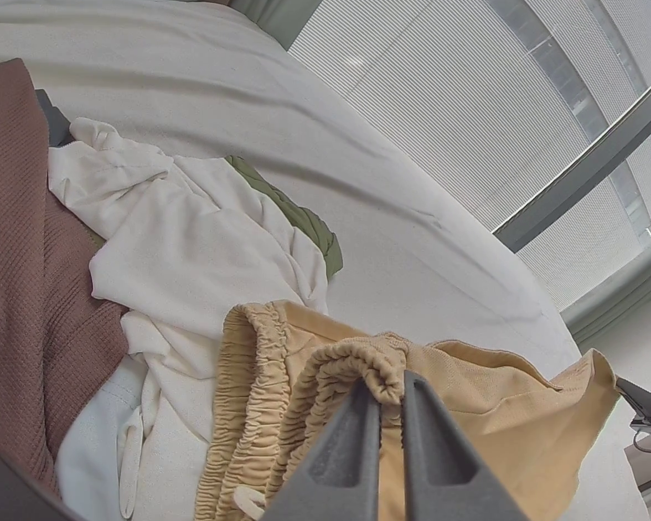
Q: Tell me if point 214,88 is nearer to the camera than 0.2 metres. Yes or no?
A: No.
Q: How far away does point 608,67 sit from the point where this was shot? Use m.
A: Roughly 0.675 metres.
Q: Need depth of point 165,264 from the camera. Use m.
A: Roughly 0.178 metres.
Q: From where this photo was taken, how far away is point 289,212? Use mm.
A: Roughly 297 millimetres.
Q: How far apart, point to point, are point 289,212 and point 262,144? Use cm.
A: Roughly 15.9 centimetres.
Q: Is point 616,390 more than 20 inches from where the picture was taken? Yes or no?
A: No.
